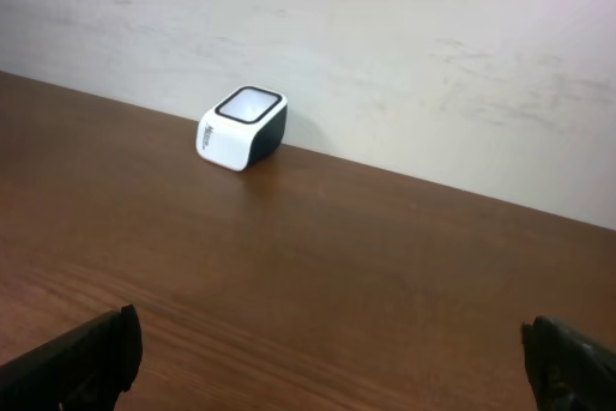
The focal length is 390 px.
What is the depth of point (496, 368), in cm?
31.8
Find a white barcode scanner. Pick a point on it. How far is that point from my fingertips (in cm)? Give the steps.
Where the fingertips would meet: pixel (322, 336), depth ≈ 9.5 cm
White barcode scanner: pixel (240, 131), depth ≈ 52.8 cm
Ahead = object depth - fingertip depth = 52.8 - 9.5 = 43.3 cm
Right of the fingertips ≈ -11.3 cm
Down from the fingertips ≈ -12.0 cm
Distance = √(ahead² + right² + down²) = √(43.3² + (-11.3)² + (-12.0)²) = 46.3 cm
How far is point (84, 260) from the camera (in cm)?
34.9
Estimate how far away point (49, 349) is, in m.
0.072
